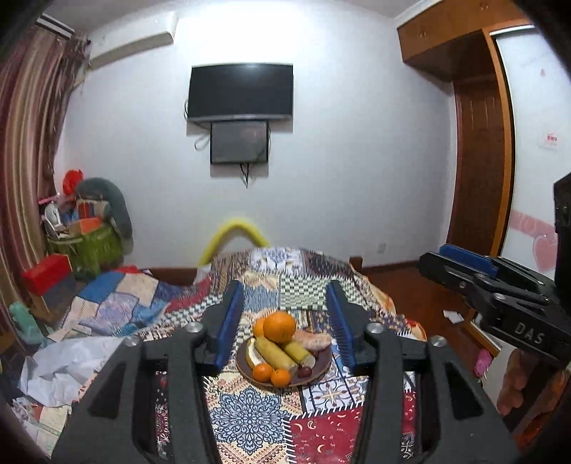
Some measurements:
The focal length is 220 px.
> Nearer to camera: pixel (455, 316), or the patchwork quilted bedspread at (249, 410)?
patchwork quilted bedspread at (249, 410)
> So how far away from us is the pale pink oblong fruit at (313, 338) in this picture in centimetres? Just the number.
42.1
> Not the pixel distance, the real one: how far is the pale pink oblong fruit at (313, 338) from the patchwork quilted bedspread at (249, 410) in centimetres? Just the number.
20.5
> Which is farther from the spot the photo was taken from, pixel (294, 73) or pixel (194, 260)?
pixel (194, 260)
